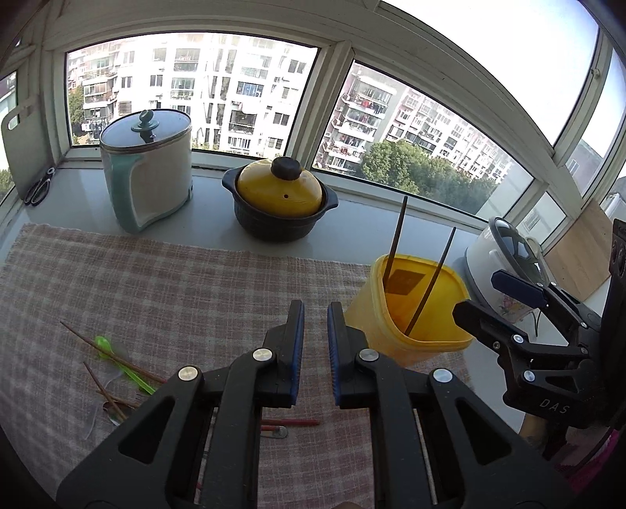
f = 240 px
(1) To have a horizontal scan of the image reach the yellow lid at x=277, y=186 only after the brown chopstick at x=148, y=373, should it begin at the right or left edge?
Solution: Left
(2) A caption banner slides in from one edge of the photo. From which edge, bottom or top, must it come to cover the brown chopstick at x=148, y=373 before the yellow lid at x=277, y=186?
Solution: Bottom
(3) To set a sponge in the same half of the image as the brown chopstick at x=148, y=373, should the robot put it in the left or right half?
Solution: Left
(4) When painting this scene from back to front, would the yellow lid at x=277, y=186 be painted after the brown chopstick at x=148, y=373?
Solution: No
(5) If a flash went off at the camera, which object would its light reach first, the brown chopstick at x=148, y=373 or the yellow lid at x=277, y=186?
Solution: The brown chopstick
